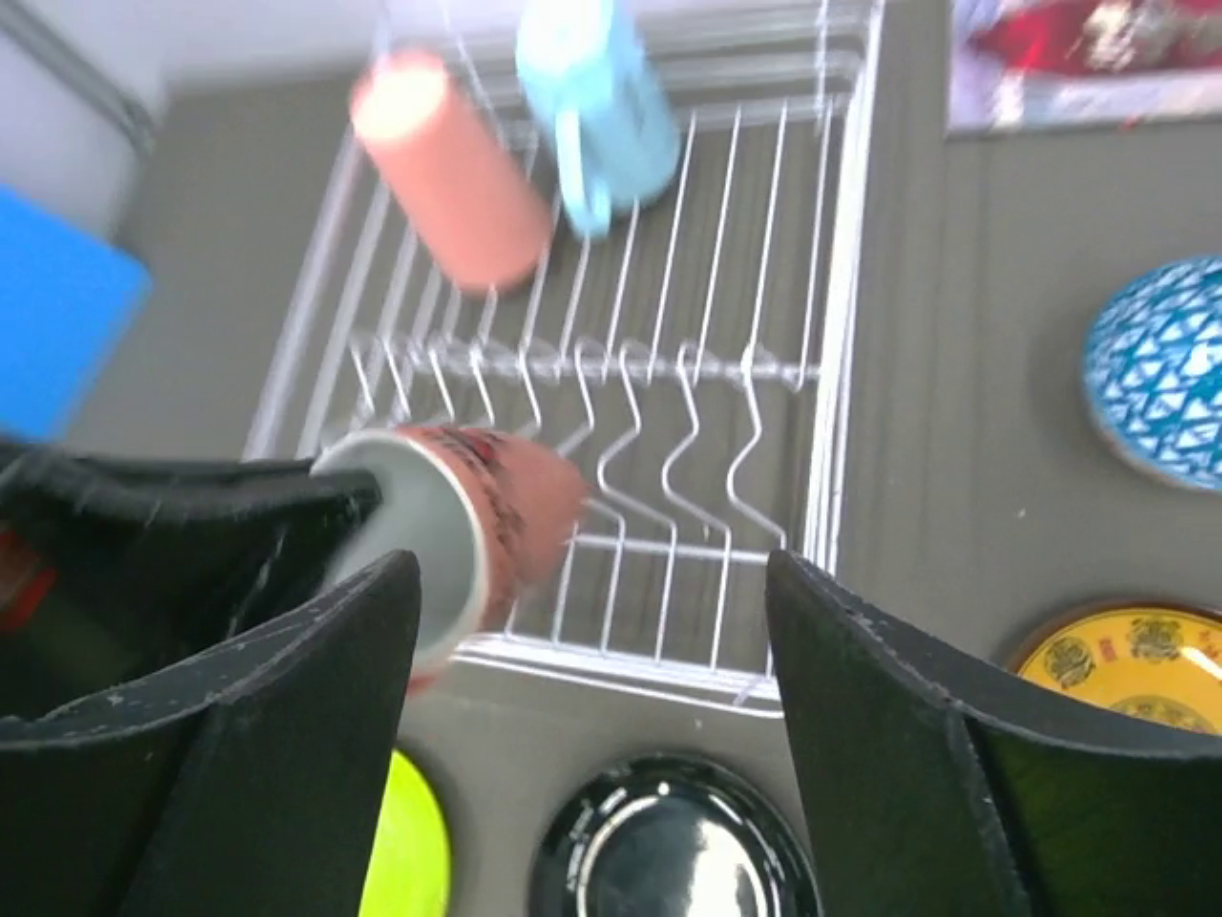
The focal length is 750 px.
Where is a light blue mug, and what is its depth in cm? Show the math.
Pixel: (592, 86)
Edge pixels: (542, 127), (659, 86)
Size in pixels = √((659 − 542)² + (127 − 86)²) = 124 px
True size ≈ 7.5 cm
Depth = focal length × true size / size in pixels = 750 × 7.5 / 124 = 45.4 cm
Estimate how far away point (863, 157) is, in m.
0.479
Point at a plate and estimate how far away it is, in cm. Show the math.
Pixel: (669, 835)
Edge pixels: (545, 835), (793, 835)
Size in pixels = 793 − 545 = 248 px
True size ≈ 12.8 cm
Depth = focal length × true size / size in pixels = 750 × 12.8 / 248 = 38.7 cm
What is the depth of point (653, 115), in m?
0.457
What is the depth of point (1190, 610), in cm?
34.9
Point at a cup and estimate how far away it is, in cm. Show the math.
Pixel: (485, 505)
Edge pixels: (371, 431), (511, 602)
Size in pixels = √((511 − 371)² + (602 − 431)²) = 221 px
True size ≈ 6.1 cm
Depth = focal length × true size / size in pixels = 750 × 6.1 / 221 = 20.7 cm
